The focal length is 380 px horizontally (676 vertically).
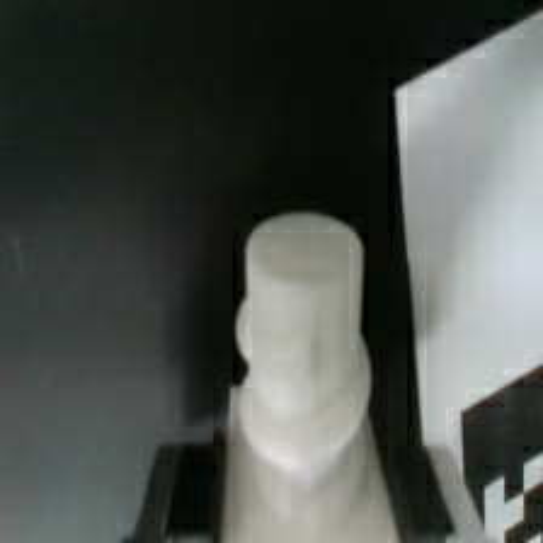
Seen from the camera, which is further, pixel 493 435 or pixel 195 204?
pixel 493 435

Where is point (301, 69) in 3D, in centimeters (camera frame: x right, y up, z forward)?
(0.5, 2.2, 7.6)

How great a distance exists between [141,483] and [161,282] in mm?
30

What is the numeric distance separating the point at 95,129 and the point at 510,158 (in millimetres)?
89

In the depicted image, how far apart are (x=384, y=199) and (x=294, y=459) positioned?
0.129 ft

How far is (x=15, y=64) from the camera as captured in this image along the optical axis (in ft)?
0.223

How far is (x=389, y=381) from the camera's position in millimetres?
96

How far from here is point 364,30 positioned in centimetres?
7.7

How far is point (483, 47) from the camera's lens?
3.20 inches

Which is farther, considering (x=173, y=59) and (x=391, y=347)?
(x=391, y=347)

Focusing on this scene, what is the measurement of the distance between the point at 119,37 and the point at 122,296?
2.9 cm

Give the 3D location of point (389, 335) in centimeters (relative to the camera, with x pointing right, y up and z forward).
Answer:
(2.8, -0.9, 9.3)

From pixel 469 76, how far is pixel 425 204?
17 mm

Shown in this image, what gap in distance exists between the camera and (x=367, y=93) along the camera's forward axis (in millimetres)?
79

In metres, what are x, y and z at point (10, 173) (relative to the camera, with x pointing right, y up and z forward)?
(-0.049, 0.010, 0.072)

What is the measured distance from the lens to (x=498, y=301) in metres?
0.096

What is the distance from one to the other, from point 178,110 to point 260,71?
17 millimetres

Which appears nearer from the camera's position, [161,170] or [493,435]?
[161,170]

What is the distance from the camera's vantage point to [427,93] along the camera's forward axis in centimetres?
8.1

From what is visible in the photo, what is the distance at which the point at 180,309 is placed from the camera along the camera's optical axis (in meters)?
0.083

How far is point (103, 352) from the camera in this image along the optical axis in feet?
0.269
